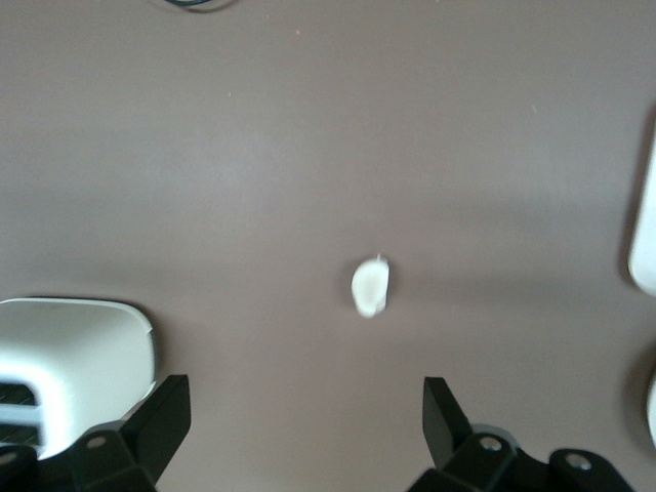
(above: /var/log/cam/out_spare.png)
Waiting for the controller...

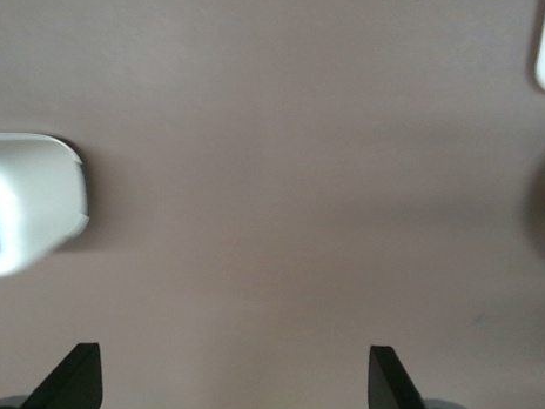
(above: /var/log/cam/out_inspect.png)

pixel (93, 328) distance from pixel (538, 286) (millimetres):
623
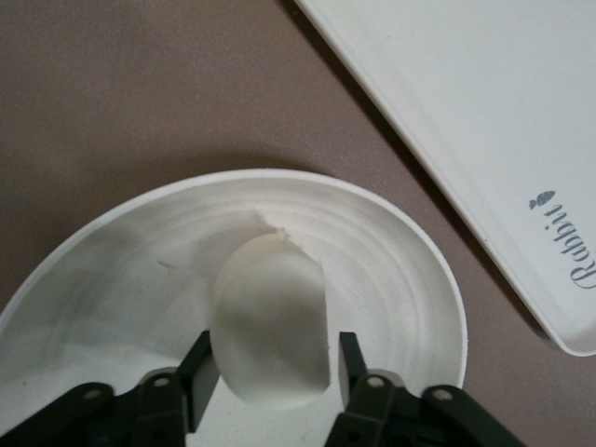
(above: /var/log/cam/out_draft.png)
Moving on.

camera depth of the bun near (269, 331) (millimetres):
126
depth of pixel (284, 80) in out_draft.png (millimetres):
143
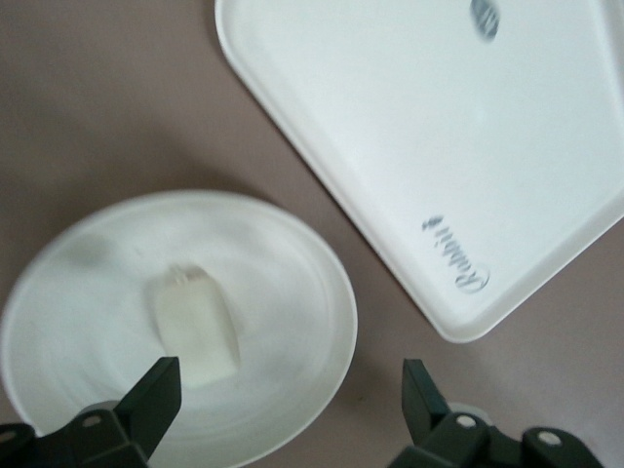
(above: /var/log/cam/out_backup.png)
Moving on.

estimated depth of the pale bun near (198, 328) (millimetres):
236
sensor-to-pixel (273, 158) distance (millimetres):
222
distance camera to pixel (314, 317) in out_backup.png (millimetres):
259
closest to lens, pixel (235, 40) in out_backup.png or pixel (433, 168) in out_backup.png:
pixel (235, 40) in out_backup.png
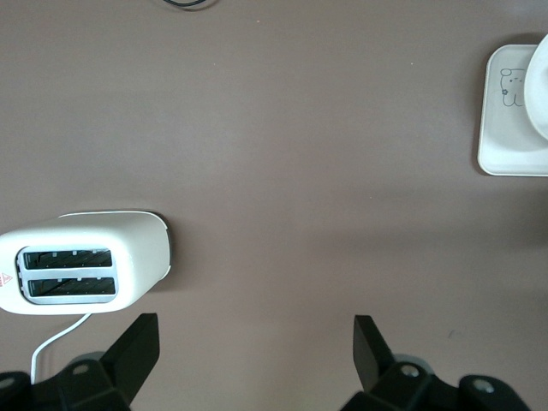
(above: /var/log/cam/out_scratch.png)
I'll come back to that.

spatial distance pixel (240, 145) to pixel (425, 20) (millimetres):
387
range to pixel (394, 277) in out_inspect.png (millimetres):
624
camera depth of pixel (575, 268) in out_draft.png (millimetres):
211
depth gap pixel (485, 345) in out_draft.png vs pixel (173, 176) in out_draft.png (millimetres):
70
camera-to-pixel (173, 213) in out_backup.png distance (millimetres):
209
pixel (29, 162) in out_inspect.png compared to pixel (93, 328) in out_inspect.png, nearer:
pixel (29, 162) in out_inspect.png
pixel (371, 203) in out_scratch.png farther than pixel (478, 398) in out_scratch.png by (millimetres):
520
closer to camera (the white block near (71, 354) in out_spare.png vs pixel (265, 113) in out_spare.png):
white block near (71, 354) in out_spare.png
